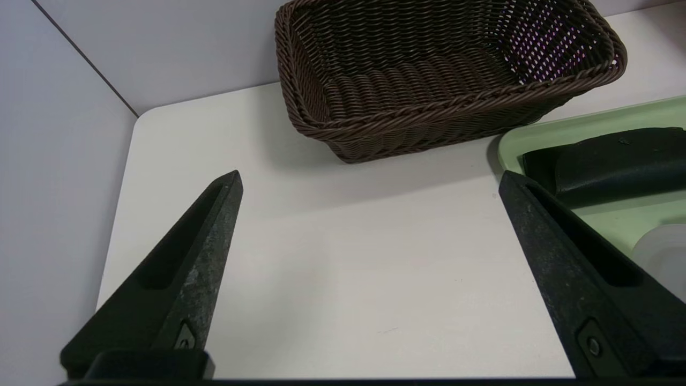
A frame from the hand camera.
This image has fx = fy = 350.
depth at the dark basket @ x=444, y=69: 43 centimetres.
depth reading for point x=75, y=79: 38 centimetres.
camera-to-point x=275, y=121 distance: 44 centimetres.
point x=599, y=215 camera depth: 32 centimetres.
